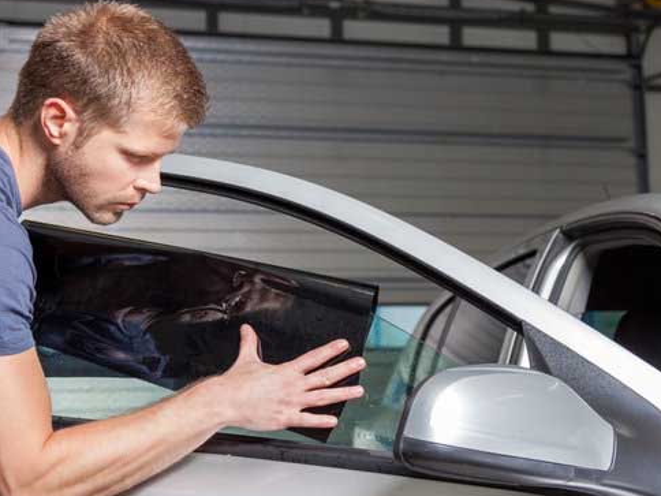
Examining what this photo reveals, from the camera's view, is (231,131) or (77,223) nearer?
(77,223)

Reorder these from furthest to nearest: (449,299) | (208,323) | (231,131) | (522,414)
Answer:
(231,131) → (449,299) → (208,323) → (522,414)

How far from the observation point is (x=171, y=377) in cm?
167

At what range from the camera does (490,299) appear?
1.50 m

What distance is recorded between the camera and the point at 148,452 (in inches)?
53.0

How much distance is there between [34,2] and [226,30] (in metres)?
1.72

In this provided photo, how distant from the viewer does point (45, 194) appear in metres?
1.51

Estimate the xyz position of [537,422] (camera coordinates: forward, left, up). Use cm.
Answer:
(127, -25, -21)

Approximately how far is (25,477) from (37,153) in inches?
17.9

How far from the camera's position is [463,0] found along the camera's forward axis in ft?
33.8

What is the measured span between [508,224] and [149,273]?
331 inches

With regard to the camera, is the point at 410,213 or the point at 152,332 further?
the point at 410,213

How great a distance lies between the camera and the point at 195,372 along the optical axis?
1654mm

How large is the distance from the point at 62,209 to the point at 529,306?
916 millimetres

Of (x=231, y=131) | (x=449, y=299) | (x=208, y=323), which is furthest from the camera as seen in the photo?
(x=231, y=131)

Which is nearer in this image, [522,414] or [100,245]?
[522,414]

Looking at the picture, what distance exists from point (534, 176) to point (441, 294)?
268 inches

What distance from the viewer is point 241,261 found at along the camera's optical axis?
168 cm

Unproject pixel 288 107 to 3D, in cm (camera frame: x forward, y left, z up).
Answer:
(957, 38, 129)

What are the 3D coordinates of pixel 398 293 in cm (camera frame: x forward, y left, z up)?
(690, -44, -29)

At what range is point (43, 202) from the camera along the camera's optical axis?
1557 mm

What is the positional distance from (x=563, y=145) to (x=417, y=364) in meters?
8.64

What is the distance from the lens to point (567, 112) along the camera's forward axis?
33.2 ft
